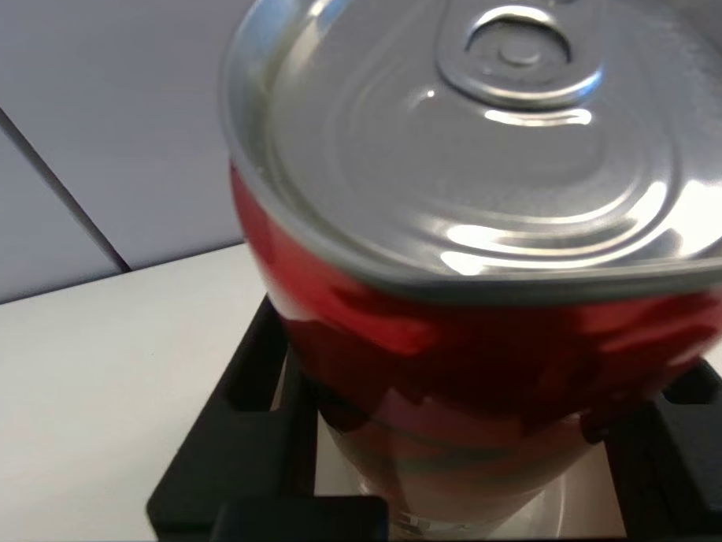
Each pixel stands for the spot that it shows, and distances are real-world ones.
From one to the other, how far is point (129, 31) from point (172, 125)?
37mm

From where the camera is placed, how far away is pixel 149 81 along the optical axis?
16.2 centimetres

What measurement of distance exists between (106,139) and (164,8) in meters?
0.054

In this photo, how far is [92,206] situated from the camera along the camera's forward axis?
0.669 ft

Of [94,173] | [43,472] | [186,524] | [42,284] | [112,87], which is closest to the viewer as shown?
[186,524]

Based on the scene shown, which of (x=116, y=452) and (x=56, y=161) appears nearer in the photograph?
(x=56, y=161)

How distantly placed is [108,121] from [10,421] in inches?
5.41

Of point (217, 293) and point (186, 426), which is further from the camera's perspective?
point (217, 293)

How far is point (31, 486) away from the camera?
20.9 centimetres

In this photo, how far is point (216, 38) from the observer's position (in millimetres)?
155

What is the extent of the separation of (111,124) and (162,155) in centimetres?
2.1

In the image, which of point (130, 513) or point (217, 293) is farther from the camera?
point (217, 293)

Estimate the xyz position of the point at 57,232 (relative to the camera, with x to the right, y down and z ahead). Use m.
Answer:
(-0.120, -0.016, 0.212)

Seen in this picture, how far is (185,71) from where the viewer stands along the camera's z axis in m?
0.162

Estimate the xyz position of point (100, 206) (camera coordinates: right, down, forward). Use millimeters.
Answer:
(-100, -25, 204)

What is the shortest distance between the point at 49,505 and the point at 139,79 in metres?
0.164

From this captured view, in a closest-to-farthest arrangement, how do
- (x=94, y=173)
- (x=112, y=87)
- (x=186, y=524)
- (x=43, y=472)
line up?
1. (x=186, y=524)
2. (x=112, y=87)
3. (x=94, y=173)
4. (x=43, y=472)

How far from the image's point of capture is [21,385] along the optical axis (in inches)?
9.05

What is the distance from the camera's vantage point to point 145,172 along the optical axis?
0.640ft

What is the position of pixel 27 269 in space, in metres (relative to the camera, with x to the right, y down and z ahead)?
(-0.141, -0.001, 0.227)

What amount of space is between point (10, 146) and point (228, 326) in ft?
0.354

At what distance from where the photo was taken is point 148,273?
9.91 inches

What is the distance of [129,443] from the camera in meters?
0.215
